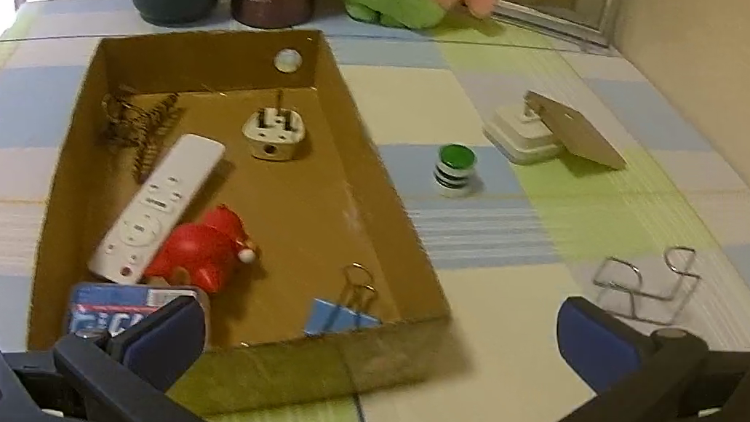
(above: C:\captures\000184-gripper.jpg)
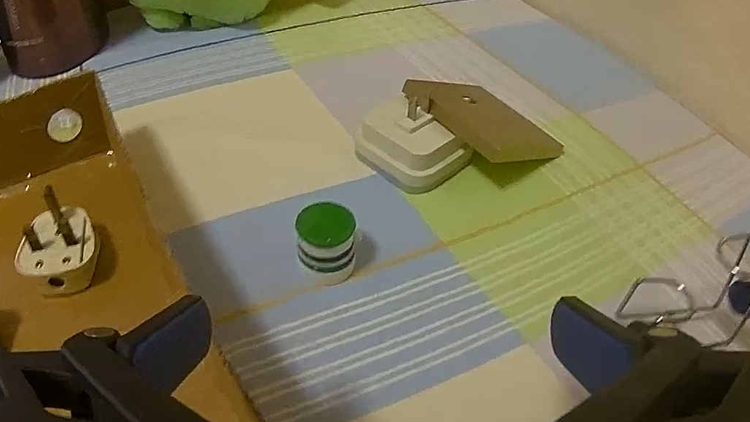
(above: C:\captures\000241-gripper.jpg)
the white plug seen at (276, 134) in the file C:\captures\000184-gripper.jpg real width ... 5.3 cm.
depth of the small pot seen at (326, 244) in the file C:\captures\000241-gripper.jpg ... 26.4 cm.
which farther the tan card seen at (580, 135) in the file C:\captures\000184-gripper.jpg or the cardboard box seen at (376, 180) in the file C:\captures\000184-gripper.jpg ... The tan card.
